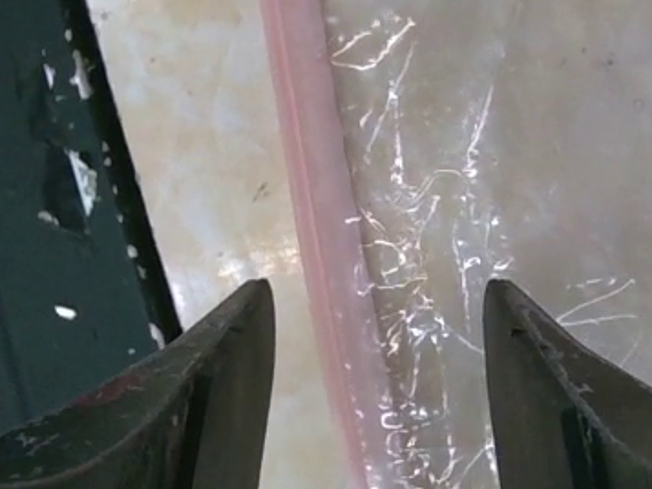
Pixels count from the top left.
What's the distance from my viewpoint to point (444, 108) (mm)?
207 mm

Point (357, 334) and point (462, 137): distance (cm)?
5.9 cm

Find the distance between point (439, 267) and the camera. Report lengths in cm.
20.6 cm

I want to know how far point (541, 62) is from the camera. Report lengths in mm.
203 mm

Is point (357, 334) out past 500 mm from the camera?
no

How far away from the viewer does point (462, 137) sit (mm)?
206 mm

